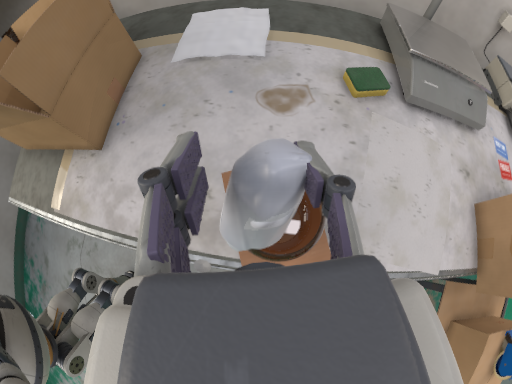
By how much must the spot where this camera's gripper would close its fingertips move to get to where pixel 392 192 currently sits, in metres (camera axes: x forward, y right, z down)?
(0.230, 0.266, 0.015)

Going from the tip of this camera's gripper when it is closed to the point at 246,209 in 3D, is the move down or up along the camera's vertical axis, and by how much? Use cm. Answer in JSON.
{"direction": "down", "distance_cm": 2.5}

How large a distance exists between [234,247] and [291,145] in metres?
0.109

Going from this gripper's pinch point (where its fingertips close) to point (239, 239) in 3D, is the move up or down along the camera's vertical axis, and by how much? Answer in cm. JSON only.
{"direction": "down", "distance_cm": 5.2}

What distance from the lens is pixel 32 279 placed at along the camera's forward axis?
1050 mm

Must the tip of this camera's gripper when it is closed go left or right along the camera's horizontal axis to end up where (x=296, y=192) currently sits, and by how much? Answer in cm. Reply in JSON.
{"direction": "right", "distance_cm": 2.7}

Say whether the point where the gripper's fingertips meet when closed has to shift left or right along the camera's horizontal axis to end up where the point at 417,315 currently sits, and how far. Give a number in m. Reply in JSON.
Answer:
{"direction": "right", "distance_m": 0.038}

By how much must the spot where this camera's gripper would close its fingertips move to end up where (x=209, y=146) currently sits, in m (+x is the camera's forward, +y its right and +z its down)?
(0.267, -0.084, -0.072)

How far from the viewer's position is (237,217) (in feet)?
0.491

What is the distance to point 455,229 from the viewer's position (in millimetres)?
336

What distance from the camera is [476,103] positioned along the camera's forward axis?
329mm

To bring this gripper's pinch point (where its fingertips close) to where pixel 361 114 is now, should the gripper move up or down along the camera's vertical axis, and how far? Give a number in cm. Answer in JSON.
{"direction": "up", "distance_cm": 14.8}

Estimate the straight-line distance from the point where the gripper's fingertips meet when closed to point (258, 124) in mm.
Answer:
295

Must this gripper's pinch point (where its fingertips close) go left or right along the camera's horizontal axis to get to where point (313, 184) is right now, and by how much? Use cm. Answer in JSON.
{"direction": "right", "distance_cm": 3.4}

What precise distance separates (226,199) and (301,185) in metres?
0.061

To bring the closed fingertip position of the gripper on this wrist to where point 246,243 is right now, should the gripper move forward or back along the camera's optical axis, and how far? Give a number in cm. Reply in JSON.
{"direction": "forward", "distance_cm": 4.2}

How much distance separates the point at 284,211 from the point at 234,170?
0.041 metres

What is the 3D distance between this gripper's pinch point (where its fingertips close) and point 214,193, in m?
0.257

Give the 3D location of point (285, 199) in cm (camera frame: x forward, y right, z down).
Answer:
(12.3, 1.7, 0.4)

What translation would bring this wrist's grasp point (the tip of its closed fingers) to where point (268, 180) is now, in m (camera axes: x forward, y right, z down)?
(-0.012, 0.011, 0.008)
